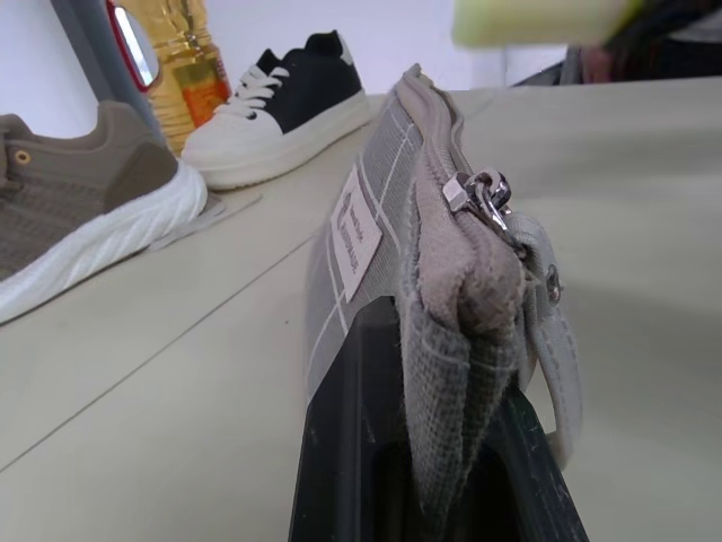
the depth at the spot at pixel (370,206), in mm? 136
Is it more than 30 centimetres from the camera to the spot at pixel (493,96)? Yep.
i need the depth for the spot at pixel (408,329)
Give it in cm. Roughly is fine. 6
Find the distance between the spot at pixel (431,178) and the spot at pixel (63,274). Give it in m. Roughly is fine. 0.33
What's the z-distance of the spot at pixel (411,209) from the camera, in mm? 86
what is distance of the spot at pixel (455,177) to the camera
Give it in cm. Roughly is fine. 8
